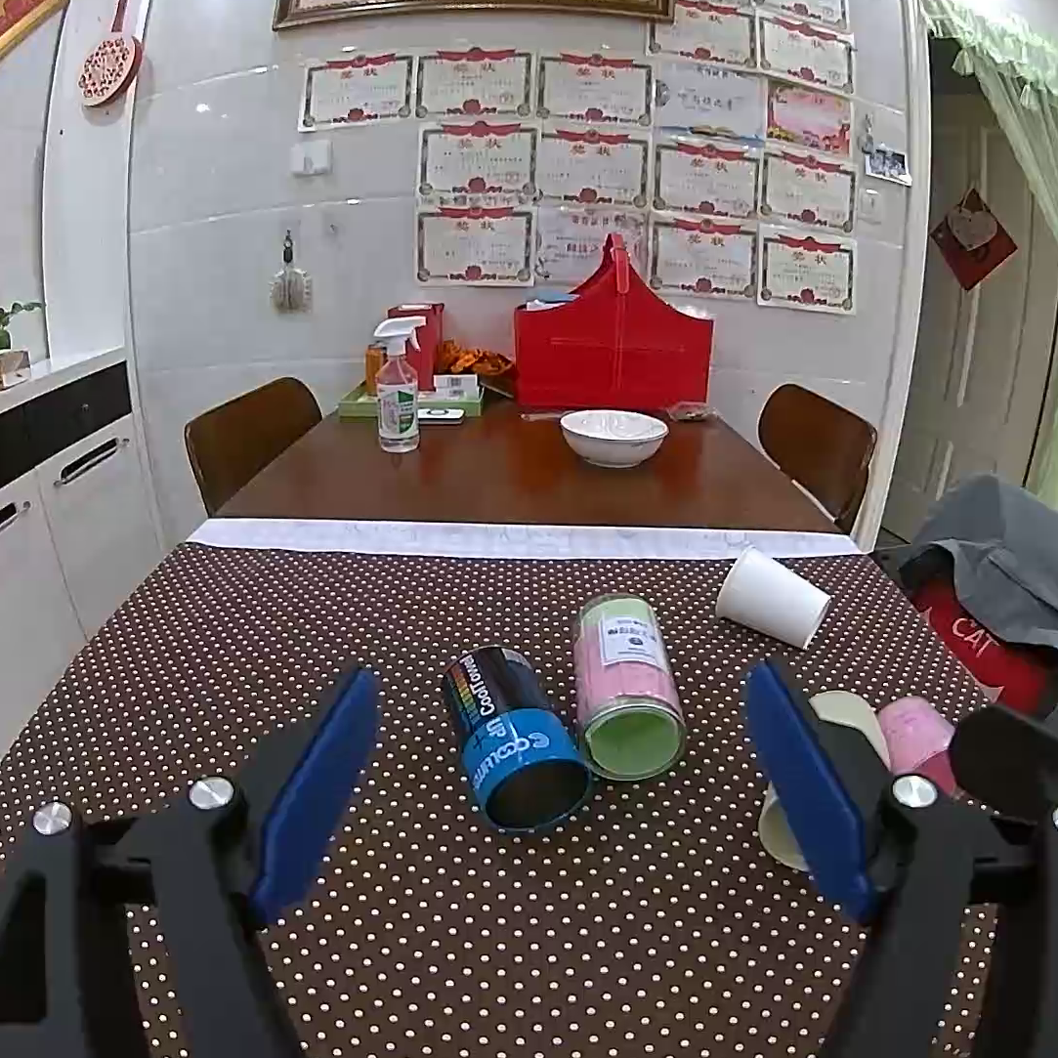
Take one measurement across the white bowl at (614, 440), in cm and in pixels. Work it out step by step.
Actual size ≈ 14.8 cm
Edges: (563, 434), (662, 443)
Size in pixels = sqrt((662 - 563)^2 + (443 - 434)^2) = 99 px
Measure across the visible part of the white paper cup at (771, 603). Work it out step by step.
Actual size ≈ 6.0 cm
Edges: (758, 630), (789, 569)
Size in pixels = sqrt((789 - 758)^2 + (630 - 569)^2) = 68 px
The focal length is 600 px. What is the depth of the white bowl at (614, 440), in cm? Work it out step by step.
Depth = focal length * actual size / size in pixels = 600 * 14.8 / 99 = 89.7 cm
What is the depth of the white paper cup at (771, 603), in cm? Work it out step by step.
Depth = focal length * actual size / size in pixels = 600 * 6.0 / 68 = 52.9 cm
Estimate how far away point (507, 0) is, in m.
1.022
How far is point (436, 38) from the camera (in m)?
1.069
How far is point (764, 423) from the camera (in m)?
1.328
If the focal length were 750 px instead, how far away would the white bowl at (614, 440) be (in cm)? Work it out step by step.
Depth = focal length * actual size / size in pixels = 750 * 14.8 / 99 = 112.1 cm
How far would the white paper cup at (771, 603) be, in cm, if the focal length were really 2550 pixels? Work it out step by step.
Depth = focal length * actual size / size in pixels = 2550 * 6.0 / 68 = 225.0 cm
